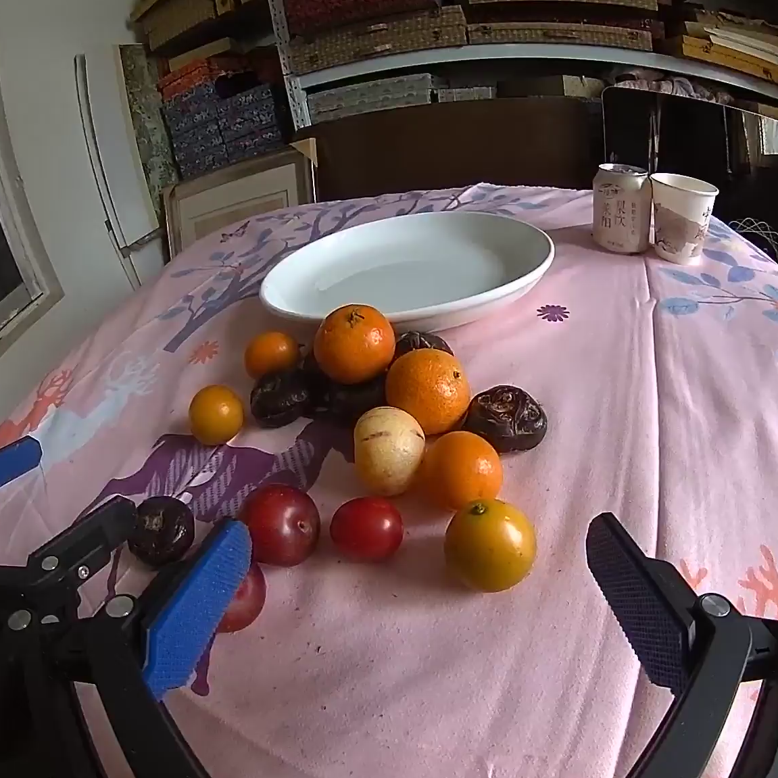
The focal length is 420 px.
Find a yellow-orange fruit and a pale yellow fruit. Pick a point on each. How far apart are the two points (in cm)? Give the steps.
Yellow-orange fruit: at (490, 543), depth ≈ 14.3 cm
Pale yellow fruit: at (388, 450), depth ≈ 18.1 cm
Offset across the image ≈ 5.0 cm
Depth offset = 18.1 − 14.3 = 3.8 cm
Total distance = √(offset across the image² + depth offset²) = √(5.0² + 3.8²) = 6.3 cm
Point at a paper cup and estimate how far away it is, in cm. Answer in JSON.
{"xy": [681, 224], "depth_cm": 32.0}
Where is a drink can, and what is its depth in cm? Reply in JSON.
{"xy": [621, 215], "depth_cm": 35.5}
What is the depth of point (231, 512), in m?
0.206
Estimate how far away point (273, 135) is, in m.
1.158
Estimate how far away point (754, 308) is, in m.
0.266
